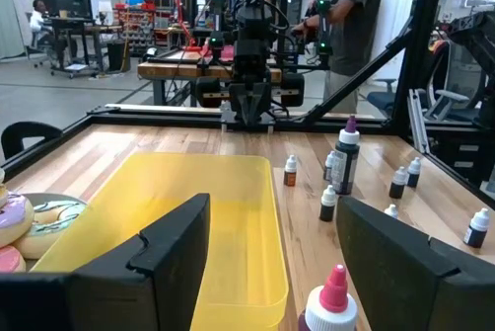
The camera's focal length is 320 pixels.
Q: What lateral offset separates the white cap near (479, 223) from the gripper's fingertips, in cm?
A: Looks like 25.3 cm to the right.
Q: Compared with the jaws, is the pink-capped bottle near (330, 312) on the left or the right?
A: Should be right.
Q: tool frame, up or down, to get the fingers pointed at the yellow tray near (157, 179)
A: For pointing at the yellow tray near (157, 179), the required vertical shift in gripper coordinates is down.
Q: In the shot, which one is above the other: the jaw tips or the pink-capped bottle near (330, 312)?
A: The jaw tips appear above the pink-capped bottle near (330, 312) in the shot.
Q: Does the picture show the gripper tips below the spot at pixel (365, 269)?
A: No.
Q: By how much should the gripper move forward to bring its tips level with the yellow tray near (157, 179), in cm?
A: 31.2 cm.
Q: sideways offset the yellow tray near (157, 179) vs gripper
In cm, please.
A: 14.2 cm to the left to line up with the yellow tray near (157, 179).
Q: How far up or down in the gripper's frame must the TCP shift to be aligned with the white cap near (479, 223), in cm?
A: The TCP, moving up or down in the gripper's own frame to center on the white cap near (479, 223), needs to go 14.2 cm down.
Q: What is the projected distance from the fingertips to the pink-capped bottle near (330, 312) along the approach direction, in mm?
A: About 42 mm.
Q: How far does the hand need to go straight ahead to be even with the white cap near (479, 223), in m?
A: Still 0.221 m.
